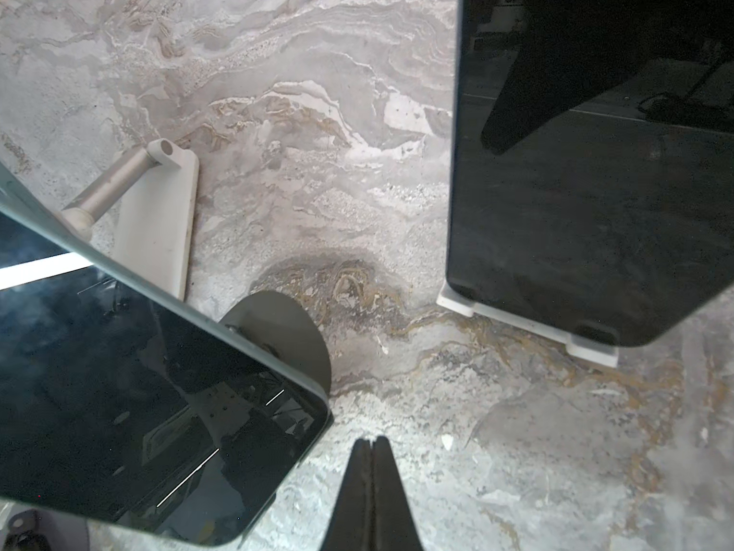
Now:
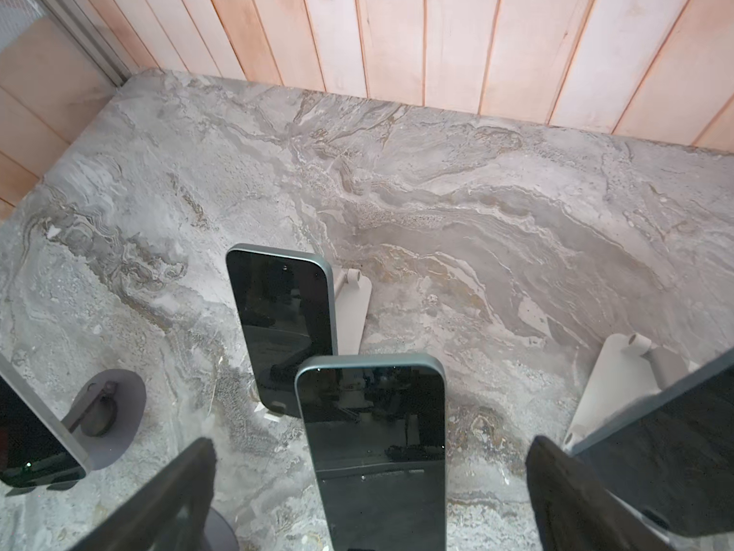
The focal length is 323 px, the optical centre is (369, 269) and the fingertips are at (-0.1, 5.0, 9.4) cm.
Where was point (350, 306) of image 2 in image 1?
[171, 194]
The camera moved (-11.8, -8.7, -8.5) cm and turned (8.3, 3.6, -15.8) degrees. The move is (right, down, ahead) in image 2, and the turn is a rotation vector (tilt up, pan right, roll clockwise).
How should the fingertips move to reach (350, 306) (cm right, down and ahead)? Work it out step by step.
Match in image 1: (171, 194)
Lens distortion: small
Corrected for the turn = (171, 194) rotated by (-8.3, -3.6, 15.8) degrees = (172, 186)
Shift in x = 172 - 350 = -178 px
Pixels from centre = 172 - 369 = -197 px
Depth = (focal length * move right - pixels from centre * move ahead) / shift = (323 * (-11.8) - (-197) * (-8.5)) / (-178) = (-3811.4 - 1674.5) / (-178) = -5485.9 / (-178) = 30.8 cm
Right of the camera ~ -1.7 cm
Down from the camera ~ 3.3 cm
From the fingertips = (right, down, depth) - fingertips = (-1.7, 3.3, 30.8) - (-0.1, 5.0, 9.4) = (-1.6, -1.7, 21.4) cm
Between the fingers? no
